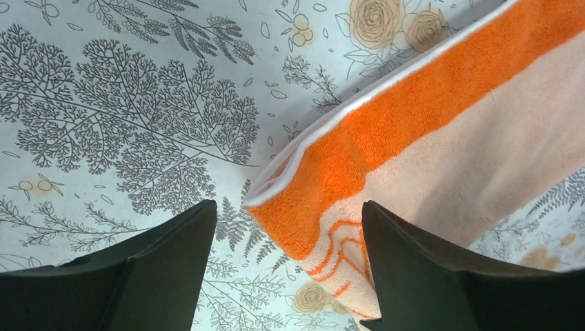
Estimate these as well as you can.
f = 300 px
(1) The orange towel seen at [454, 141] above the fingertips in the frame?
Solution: yes
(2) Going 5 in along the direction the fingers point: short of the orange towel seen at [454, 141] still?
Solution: no
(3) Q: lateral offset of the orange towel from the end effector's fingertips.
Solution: 4.9 in to the right
